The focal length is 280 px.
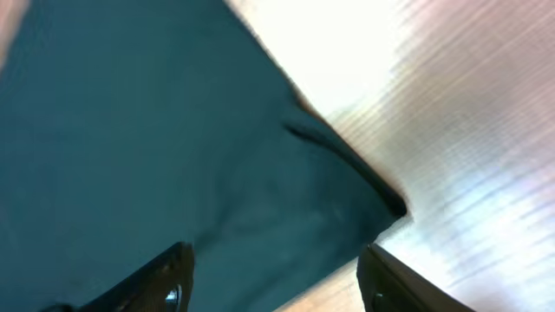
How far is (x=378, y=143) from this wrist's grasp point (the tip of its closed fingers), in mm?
129

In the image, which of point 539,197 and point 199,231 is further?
point 199,231

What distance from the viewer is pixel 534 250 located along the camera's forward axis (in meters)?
0.178

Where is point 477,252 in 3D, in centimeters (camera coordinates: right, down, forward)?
(13.8, 6.7, 19.0)

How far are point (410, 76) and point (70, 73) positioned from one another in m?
0.298

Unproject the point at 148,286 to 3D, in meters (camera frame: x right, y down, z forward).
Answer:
(-0.029, 0.031, 0.065)

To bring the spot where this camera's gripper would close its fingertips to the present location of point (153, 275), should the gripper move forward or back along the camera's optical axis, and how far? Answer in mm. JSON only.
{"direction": "back", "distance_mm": 26}

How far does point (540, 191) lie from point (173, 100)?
0.873 feet

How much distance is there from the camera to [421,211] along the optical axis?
19.5 centimetres

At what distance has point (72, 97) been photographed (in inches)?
10.83

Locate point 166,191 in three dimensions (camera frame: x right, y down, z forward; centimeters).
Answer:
(-10.4, 3.5, 26.7)

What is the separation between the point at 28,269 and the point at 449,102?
531 mm

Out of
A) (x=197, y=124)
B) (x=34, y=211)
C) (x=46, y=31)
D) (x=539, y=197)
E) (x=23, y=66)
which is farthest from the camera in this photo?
(x=34, y=211)

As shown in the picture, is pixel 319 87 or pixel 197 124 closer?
pixel 319 87

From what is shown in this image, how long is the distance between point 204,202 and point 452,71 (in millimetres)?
214

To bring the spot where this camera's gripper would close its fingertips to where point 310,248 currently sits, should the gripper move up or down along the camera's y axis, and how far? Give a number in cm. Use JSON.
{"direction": "down", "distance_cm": 4.2}

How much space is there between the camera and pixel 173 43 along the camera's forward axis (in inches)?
8.82

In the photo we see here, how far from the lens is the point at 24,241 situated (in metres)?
0.370

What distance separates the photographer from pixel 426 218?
0.196 metres

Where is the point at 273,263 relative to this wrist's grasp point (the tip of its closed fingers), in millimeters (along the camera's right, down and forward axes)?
(-1, 61, 153)

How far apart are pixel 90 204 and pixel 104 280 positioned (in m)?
0.101

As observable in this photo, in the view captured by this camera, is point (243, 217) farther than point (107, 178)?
No

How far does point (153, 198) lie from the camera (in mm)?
275

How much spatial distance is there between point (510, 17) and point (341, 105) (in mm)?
102

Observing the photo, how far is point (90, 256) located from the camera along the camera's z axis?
33.2 cm

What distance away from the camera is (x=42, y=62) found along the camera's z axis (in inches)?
10.85

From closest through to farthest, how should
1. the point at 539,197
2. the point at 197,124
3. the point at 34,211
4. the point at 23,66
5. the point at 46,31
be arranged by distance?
the point at 539,197, the point at 197,124, the point at 46,31, the point at 23,66, the point at 34,211
